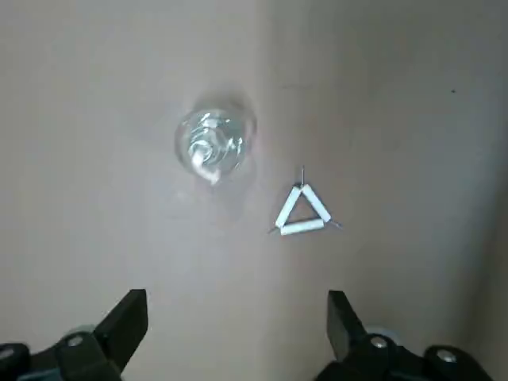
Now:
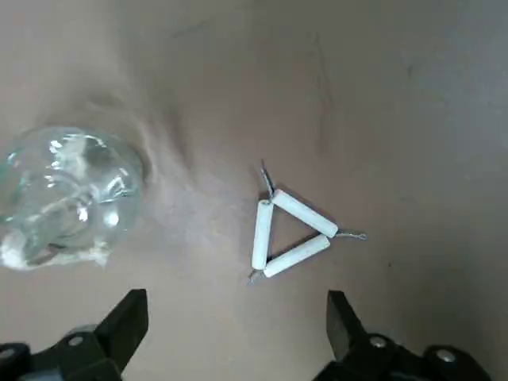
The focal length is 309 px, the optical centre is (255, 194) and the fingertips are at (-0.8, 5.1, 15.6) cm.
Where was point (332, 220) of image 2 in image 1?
[328, 212]
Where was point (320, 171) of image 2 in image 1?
[332, 182]
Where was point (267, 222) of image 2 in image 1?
[293, 200]
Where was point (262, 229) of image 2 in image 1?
[290, 203]
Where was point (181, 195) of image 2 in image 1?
[254, 169]
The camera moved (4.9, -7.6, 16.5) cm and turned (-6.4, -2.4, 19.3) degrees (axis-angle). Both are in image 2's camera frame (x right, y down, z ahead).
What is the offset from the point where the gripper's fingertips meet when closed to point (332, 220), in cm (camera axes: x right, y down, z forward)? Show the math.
Match in image 1: (328, 212)
Lens distortion: small
Corrected for the turn = (328, 212) rotated by (6.4, 2.4, -19.3) degrees = (338, 150)
Shift in y = 150 - 220 = -70 px
Pixels from centre = 150 - 194 = -44 px
Depth = (focal length * move down - pixels from centre * move ahead) / shift = (309 * (-7.6) - (-44) * 16.5) / (-70) = (-2348.4 - (-726)) / (-70) = -1622.4 / (-70) = 23.2 cm
Right of the camera = (x - centre x) * depth / focal length = (332 - 255) * 23.2 / 309 = 5.8 cm
Down from the camera = (y - centre y) * depth / focal length = (220 - 194) * 23.2 / 309 = 2.0 cm
Offset = (right, down, depth) - fingertips = (5.8, 2.0, 23.2) - (-0.8, 5.1, 15.6) = (6.6, -3.1, 7.6) cm
Between the fingers? no
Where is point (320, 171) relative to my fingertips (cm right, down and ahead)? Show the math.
Match in image 1: (332, 182)
Lens distortion: small
Corrected for the turn = (332, 182) rotated by (6.4, 2.4, -19.3) degrees = (333, 120)
Shift in y = 120 - 171 = -51 px
Pixels from centre = 120 - 194 = -74 px
Depth = (focal length * move down - pixels from centre * move ahead) / shift = (309 * (-7.6) - (-74) * 16.5) / (-51) = (-2348.4 - (-1221)) / (-51) = -1127.4 / (-51) = 22.1 cm
Right of the camera = (x - centre x) * depth / focal length = (320 - 255) * 22.1 / 309 = 4.6 cm
Down from the camera = (y - centre y) * depth / focal length = (171 - 194) * 22.1 / 309 = -1.6 cm
Offset = (right, down, depth) - fingertips = (4.6, -1.6, 22.1) - (-0.8, 5.1, 15.6) = (5.4, -6.7, 6.5) cm
Between the fingers? no
